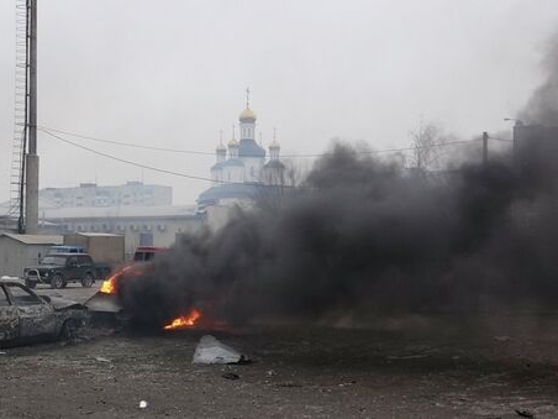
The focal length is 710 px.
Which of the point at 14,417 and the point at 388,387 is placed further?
the point at 388,387

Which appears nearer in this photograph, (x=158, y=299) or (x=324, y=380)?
(x=324, y=380)

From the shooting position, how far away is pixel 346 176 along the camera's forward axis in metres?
15.1

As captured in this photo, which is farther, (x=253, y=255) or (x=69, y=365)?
(x=253, y=255)

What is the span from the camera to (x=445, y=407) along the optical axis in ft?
29.0

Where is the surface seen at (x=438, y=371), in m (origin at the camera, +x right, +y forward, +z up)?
(2.55, 11.43, -2.58)

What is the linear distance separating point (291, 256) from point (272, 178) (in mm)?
16731

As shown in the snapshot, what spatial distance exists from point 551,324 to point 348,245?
16.7 feet

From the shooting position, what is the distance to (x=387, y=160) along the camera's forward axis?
15.4 metres

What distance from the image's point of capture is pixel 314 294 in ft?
48.3

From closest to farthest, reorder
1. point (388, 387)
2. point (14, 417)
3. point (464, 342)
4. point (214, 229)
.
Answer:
point (14, 417), point (388, 387), point (464, 342), point (214, 229)

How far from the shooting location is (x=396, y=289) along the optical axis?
555 inches

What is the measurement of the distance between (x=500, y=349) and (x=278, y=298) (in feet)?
15.0

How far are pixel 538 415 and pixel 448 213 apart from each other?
535cm

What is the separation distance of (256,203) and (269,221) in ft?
9.92

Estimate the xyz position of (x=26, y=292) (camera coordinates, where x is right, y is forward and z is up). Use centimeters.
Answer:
(-479, 1326, -157)

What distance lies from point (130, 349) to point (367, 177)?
5.90 metres

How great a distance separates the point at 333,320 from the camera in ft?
50.8

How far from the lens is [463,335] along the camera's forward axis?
1496 cm

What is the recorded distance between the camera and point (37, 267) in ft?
106

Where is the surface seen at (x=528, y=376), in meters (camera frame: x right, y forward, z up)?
(3.84, 11.08, -2.56)

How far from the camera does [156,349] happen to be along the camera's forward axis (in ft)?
44.4

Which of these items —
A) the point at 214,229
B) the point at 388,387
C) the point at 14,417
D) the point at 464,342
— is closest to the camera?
the point at 14,417
